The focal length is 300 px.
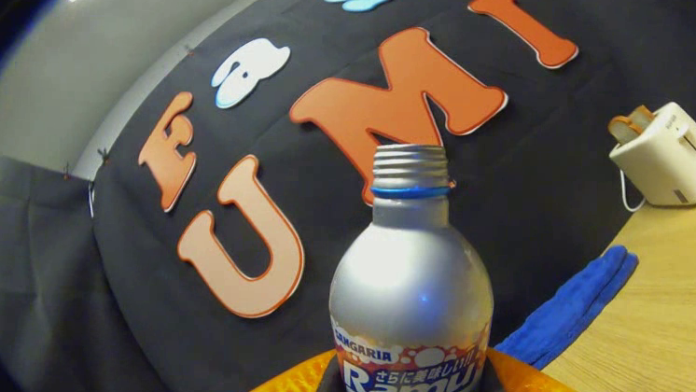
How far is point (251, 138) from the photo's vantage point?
58.8 centimetres

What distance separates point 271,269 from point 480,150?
446 mm

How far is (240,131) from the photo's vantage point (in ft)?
1.972

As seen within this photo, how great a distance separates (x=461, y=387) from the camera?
0.079m

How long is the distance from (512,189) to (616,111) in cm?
32.3

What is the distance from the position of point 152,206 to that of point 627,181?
42.46 inches

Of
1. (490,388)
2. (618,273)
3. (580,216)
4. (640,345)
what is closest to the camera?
(490,388)

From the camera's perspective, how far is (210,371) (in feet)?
1.635

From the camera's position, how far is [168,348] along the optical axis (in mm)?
525

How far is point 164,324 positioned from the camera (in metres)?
0.546

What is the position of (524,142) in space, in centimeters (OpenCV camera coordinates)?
(32.0, -12.2, 47.5)

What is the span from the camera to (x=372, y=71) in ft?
1.850

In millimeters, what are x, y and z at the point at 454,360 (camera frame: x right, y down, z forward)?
(32, 59, 76)

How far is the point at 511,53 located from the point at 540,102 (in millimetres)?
142

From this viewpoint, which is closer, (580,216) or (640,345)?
(640,345)

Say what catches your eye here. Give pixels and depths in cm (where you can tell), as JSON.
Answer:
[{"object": "silver bottle", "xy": [410, 294], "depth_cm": 7.8}, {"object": "toaster", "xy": [669, 154]}]

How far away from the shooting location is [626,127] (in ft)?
1.075

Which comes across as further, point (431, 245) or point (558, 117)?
point (558, 117)
